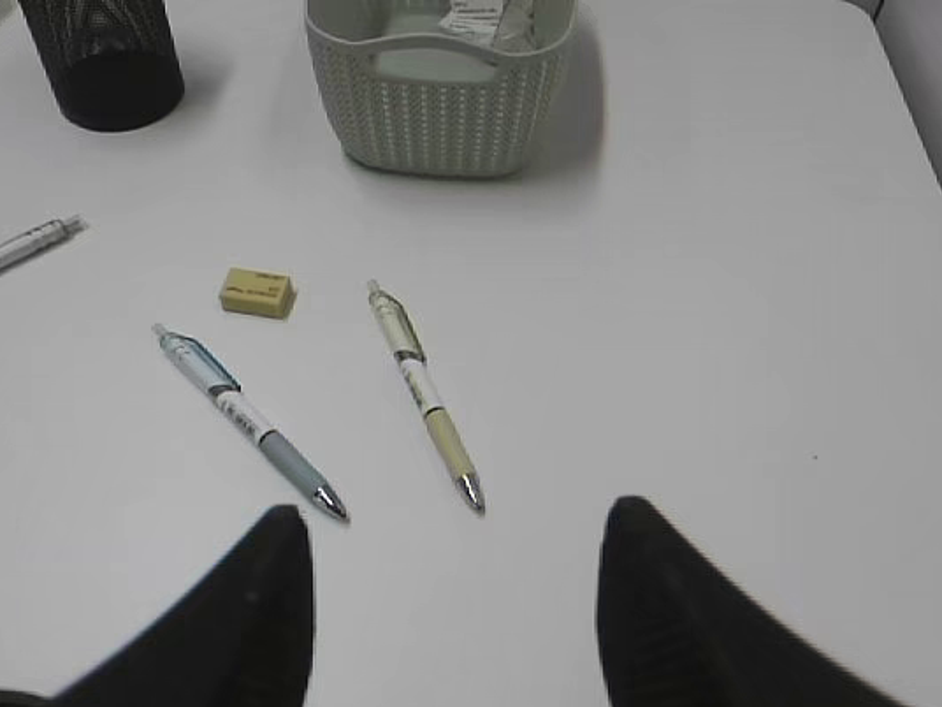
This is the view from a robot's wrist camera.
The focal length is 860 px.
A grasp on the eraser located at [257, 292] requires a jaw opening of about 1 in.
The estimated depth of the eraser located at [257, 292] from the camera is 17 in.
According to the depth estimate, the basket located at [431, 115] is 18 in from the camera.
